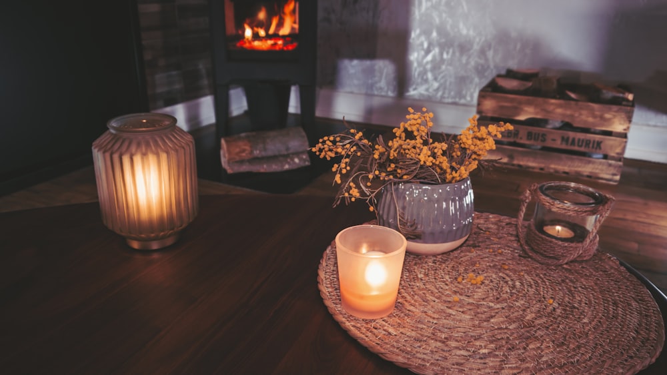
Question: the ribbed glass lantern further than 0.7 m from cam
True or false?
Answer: true

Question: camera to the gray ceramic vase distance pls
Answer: about 0.89 m

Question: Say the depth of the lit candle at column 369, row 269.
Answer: about 0.78 m

